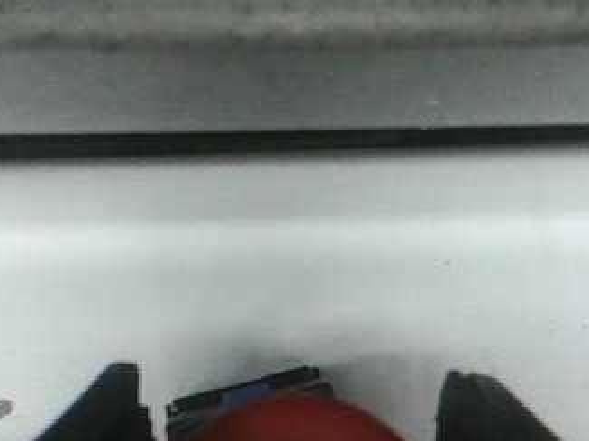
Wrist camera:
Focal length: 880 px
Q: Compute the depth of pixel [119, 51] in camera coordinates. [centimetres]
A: 9.6 cm.
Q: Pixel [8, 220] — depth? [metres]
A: 0.187 m.
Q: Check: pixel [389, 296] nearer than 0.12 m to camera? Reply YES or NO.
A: NO.
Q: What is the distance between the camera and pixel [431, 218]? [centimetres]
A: 19.1 cm.
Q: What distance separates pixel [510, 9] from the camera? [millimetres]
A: 98 mm.
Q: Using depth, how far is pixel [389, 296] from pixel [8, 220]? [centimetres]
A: 8.2 cm.
